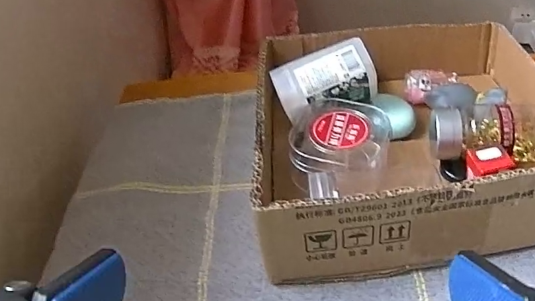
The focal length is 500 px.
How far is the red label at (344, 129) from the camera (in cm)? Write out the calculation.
Real size ≈ 4.6 cm
Edges: (310, 129), (369, 129)
Size in the image = 369 - 310 = 59 px
Distance from the camera = focal length × real size / size in the image = 500 × 4.6 / 59 = 39.0 cm
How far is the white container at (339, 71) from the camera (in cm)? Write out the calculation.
Real size ≈ 8.3 cm
Edges: (279, 100), (373, 64)
Size in the image = √((373 - 279)² + (100 - 64)²) = 101 px
Distance from the camera = focal length × real size / size in the image = 500 × 8.3 / 101 = 41.1 cm
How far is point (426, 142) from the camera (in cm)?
42.5
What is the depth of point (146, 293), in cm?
34.1
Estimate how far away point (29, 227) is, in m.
0.438
